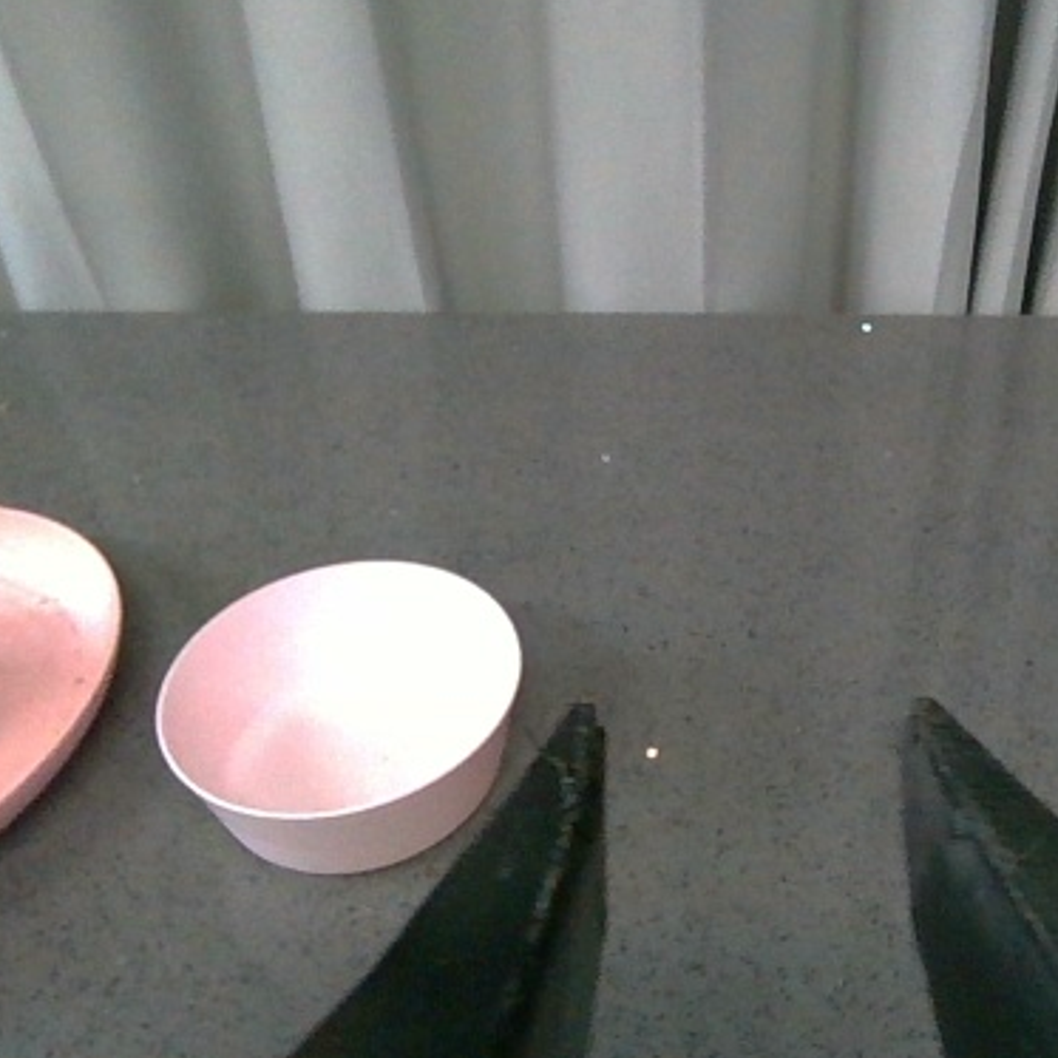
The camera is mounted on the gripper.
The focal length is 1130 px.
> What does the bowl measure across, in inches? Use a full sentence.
The breadth of the bowl is about 4.7 inches.
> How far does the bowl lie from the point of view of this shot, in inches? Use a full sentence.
From the lens, the bowl is about 16.6 inches away.
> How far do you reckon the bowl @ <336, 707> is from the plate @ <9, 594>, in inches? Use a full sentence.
The estimated distance from the plate @ <9, 594> to the bowl @ <336, 707> is 6.7 inches.
